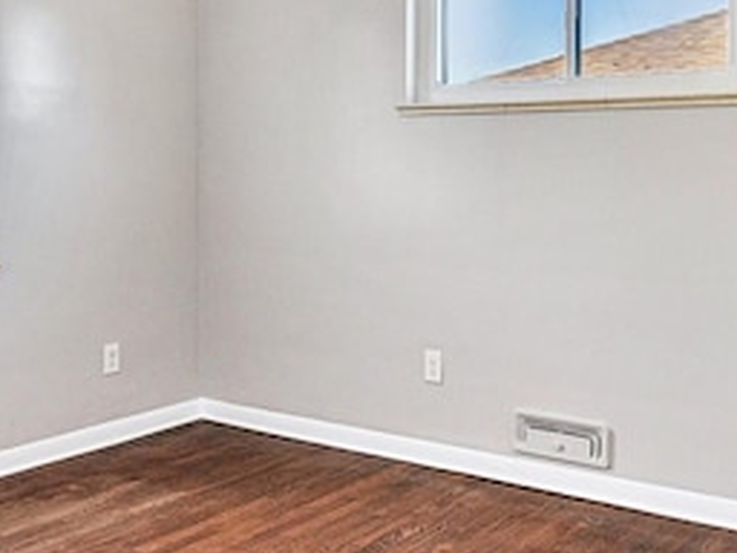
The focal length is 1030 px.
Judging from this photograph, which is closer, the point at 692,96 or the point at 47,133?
the point at 692,96

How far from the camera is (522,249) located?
374cm

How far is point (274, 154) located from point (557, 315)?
1.43 meters

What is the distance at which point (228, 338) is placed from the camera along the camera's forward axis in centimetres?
461

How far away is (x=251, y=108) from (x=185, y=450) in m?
1.46

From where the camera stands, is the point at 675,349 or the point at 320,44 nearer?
the point at 675,349

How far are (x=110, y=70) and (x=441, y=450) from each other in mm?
2032

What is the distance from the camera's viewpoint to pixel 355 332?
4.23 meters

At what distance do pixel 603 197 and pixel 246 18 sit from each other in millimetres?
1805

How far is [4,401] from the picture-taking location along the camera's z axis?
12.8 ft

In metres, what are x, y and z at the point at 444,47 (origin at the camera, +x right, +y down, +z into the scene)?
(0.30, -0.90, 3.98)

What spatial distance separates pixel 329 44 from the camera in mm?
4165

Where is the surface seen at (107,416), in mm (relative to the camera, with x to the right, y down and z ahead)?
(-1079, 568, 4320)

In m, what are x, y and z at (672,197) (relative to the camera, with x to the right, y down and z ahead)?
(1.00, -0.27, 3.39)

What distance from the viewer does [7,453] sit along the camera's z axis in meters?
3.93

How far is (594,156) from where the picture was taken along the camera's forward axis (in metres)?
3.54

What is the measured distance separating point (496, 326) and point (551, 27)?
1.12m

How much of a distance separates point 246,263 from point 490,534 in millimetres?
1734

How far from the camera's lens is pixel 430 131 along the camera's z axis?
3929 mm

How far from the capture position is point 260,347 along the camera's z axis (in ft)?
14.8

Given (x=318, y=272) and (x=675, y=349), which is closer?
(x=675, y=349)
